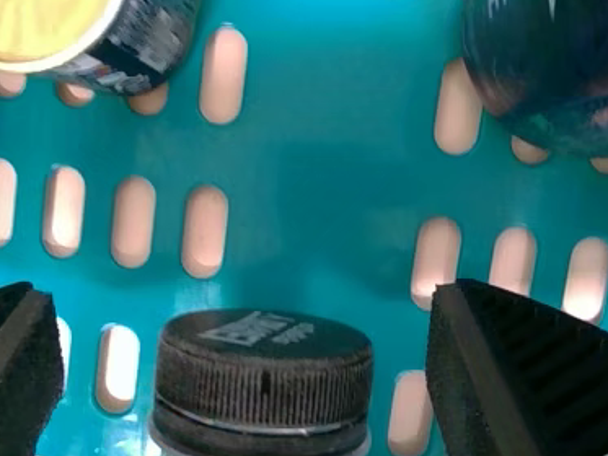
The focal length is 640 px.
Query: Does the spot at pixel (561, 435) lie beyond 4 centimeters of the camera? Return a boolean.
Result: True
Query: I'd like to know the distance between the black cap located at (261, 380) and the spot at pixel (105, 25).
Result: Around 6.2 centimeters.
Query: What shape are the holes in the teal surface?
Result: Elongated slots with rounded ends
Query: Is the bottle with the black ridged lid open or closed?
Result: It is closed, with its black lid on.
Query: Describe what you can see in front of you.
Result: You are looking down at a teal surface with rows of rounded slots through which a pale, pinkish colour shows. A black ridged cap is near the bottom between your two dark gripper fingers. Parts of two other objects are at the top: one with a yellowish top and a dark printed side on the left, and a dark, shiny rounded one on the right.
